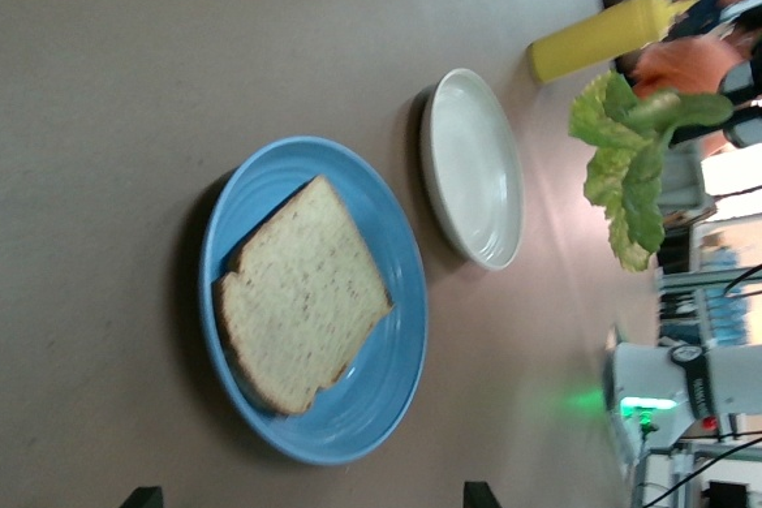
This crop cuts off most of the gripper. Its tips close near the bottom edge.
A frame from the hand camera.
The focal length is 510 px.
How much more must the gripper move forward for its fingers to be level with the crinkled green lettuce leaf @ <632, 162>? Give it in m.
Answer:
0.304 metres
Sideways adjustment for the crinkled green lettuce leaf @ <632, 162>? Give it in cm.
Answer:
right 26.5 centimetres
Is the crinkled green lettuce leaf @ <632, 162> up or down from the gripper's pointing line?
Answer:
up
